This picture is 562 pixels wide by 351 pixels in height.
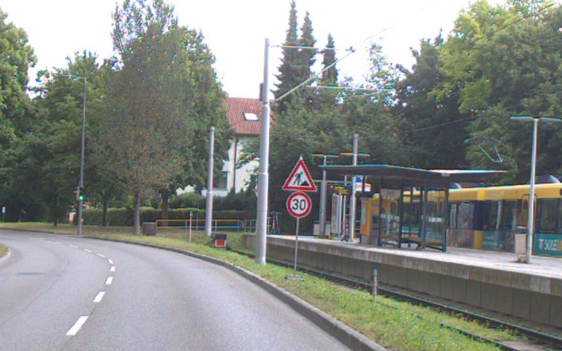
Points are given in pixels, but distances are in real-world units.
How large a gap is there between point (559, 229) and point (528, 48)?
91.1 feet

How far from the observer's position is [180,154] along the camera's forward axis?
72.1 metres

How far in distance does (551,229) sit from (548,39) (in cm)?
2820

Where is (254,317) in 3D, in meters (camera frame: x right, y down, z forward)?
(-0.41, 2.08, 18.07)

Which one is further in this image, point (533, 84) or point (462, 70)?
point (462, 70)

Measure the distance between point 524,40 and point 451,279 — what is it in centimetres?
3690

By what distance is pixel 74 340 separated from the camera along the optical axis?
46.6ft

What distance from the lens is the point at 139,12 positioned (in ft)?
230

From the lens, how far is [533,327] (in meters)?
23.0

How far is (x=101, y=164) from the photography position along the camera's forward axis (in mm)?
71228

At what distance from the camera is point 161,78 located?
69.0 metres

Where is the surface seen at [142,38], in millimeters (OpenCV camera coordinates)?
(-8180, -7714, 69624)

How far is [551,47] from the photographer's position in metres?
68.0

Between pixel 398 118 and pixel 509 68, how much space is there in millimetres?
14700

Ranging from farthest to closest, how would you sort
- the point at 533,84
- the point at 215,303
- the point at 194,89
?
the point at 194,89 > the point at 533,84 > the point at 215,303

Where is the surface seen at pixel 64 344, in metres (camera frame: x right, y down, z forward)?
(-2.56, 1.90, 13.79)

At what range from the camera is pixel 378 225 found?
5149 cm

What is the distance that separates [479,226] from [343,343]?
36434 mm

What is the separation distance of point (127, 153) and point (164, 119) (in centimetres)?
302

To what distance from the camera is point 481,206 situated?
164 ft

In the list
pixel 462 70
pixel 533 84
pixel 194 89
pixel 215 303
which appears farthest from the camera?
pixel 462 70
